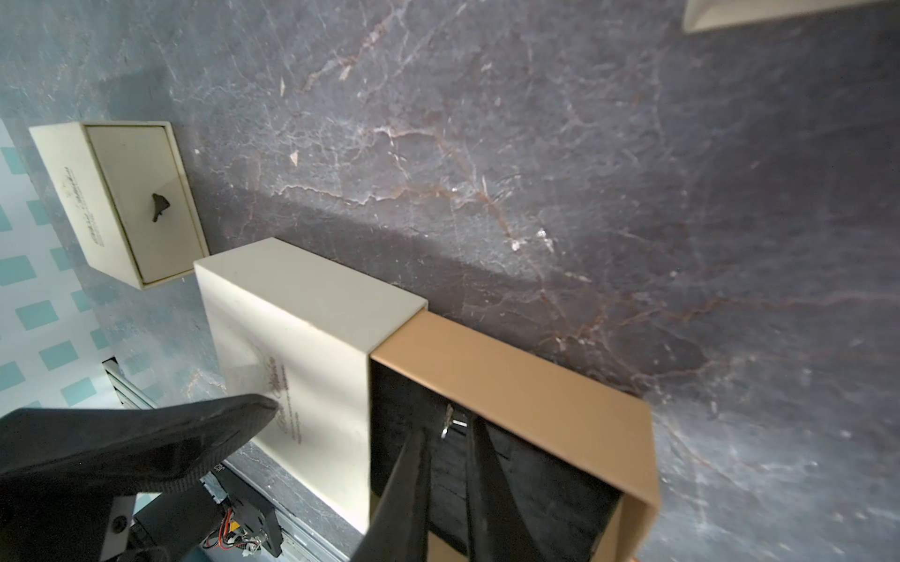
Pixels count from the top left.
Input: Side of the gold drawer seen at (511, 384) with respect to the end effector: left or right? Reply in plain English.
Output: Relative to my fingers, the gold drawer seen at (511, 384) is on my right.
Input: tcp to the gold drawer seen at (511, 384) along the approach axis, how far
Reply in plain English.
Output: For the fingertips to be even with the gold drawer seen at (511, 384), the arm must advance 0.5 cm.
